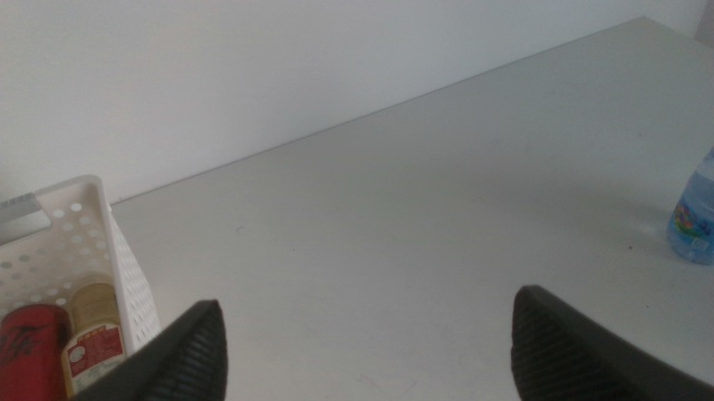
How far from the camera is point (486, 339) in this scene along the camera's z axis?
457mm

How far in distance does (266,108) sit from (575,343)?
59.1 cm

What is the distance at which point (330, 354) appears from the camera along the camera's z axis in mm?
464

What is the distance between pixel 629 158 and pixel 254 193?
1.482ft

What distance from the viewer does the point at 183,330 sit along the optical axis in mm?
98

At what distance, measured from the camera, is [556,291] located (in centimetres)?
48.5

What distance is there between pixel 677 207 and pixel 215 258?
477 mm

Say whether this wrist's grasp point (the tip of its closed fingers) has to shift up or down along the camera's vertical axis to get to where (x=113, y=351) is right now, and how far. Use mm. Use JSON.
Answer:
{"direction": "down", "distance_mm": 88}

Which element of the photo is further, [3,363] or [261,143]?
[261,143]

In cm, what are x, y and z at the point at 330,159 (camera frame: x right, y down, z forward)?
(-3.4, -5.3, 65.9)

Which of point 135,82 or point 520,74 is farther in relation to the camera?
point 520,74

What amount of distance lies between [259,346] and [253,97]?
30.5cm

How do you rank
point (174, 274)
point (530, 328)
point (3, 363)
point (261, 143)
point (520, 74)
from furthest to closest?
point (520, 74) → point (261, 143) → point (174, 274) → point (3, 363) → point (530, 328)

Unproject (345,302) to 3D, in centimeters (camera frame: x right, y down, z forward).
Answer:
(-1.2, 10.2, 50.2)

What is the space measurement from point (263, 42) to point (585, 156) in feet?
1.32

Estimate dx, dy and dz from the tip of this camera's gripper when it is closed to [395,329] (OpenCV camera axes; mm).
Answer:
(32, 90, 355)

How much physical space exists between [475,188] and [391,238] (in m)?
0.12

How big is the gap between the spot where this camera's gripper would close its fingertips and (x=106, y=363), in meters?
0.35

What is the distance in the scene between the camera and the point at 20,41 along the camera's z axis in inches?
18.84

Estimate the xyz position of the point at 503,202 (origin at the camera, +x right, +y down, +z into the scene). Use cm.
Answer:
(16.6, 0.2, 57.3)

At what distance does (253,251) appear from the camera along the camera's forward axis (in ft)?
1.85

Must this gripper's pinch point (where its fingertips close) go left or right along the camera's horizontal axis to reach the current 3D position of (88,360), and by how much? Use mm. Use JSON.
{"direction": "left", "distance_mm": 212}

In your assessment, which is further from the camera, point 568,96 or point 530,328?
point 568,96

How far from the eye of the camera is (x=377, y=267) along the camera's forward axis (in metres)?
0.53

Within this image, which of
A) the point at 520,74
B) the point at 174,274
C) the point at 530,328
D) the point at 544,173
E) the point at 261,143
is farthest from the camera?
the point at 520,74

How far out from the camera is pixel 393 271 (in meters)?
0.52

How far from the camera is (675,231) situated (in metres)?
0.50
